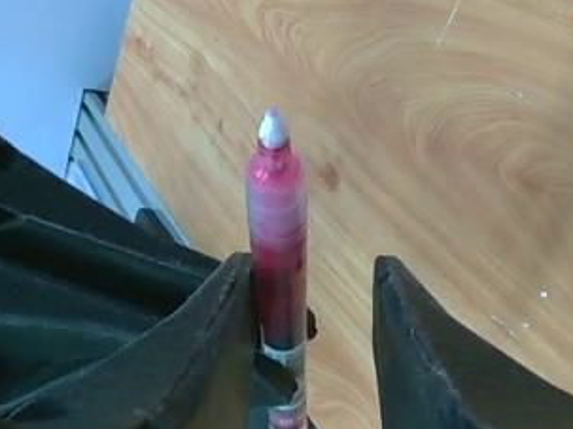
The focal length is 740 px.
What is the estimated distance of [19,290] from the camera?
0.508 feet

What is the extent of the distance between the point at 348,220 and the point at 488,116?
0.100m

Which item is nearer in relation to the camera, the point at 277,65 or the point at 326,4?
the point at 326,4

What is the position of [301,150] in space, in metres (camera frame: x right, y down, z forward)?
(0.009, -0.036, 0.406)

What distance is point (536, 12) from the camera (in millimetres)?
272

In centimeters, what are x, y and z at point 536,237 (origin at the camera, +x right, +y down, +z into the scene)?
(9.3, 0.8, 27.0)

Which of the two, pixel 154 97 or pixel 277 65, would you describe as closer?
pixel 277 65

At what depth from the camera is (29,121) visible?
2.347ft

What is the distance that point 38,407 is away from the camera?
0.078 meters

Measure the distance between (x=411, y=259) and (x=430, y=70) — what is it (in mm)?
84

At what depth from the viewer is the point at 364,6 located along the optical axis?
14.28 inches

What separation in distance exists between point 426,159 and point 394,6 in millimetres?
78

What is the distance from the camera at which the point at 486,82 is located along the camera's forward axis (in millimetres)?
293

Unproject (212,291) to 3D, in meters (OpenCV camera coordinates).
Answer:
(-0.012, 0.013, 0.123)

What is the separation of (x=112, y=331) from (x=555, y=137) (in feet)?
0.598

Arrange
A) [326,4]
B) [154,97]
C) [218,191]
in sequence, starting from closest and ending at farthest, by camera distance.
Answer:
[326,4], [218,191], [154,97]

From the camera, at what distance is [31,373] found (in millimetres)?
170

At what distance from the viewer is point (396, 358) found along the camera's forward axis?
10.5 cm

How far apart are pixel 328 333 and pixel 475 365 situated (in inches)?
11.47

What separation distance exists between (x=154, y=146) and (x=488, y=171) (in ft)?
1.139

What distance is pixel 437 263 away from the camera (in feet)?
1.028

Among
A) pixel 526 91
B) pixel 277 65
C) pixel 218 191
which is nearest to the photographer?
pixel 526 91

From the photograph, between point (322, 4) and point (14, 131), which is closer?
point (322, 4)
